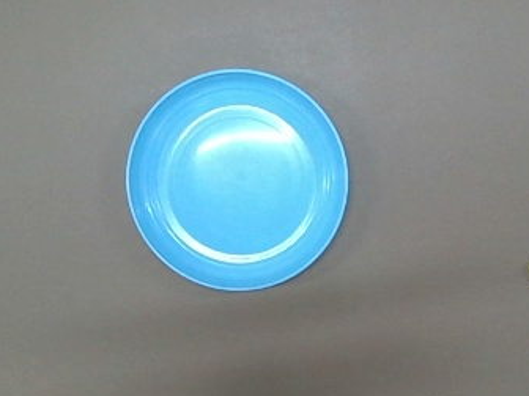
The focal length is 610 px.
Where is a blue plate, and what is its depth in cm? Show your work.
Location: (238, 167)
Endpoints: (237, 69), (237, 289)
Apparent size = 289 − 69 = 220 px
Real size ≈ 19.6 cm
Distance from the camera = focal length × real size / apparent size = 610 × 19.6 / 220 = 54.3 cm
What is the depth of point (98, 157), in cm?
56.0
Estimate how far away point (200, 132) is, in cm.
55.2
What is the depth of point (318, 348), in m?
0.584
